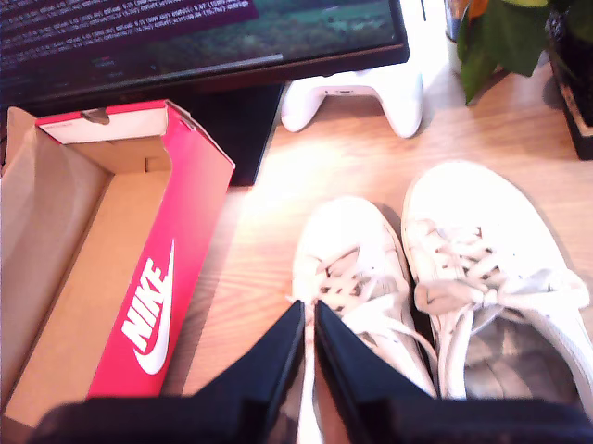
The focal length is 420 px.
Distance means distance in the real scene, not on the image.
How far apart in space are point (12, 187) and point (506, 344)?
1.627 ft

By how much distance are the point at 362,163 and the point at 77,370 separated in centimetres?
36.0

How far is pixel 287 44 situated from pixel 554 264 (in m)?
0.244

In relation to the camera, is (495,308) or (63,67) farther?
(63,67)

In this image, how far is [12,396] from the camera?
44.8 centimetres

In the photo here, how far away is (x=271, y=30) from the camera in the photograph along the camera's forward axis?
32.3 centimetres

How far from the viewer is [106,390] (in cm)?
32.2

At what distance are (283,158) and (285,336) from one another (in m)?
0.385

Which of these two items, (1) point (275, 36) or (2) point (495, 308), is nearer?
(2) point (495, 308)

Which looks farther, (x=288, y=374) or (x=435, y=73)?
(x=435, y=73)

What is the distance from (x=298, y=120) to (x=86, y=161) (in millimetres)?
277

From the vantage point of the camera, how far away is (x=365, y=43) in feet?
1.025

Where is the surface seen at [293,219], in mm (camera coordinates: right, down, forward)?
(-9, -2, 429)

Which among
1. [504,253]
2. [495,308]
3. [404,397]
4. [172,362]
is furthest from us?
[172,362]

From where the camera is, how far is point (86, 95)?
451 millimetres

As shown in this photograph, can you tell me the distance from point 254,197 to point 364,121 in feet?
0.478

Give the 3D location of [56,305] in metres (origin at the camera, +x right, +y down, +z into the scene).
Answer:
(-0.283, 0.097, 0.490)

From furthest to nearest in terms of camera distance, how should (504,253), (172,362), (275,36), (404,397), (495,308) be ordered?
(172,362) → (275,36) → (504,253) → (495,308) → (404,397)

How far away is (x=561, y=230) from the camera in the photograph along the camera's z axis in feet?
1.067

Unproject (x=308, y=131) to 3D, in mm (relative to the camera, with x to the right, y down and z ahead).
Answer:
(7, -104, 482)

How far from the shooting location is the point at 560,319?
214mm

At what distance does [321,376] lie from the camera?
0.348 ft

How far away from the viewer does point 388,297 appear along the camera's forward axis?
27.5 centimetres
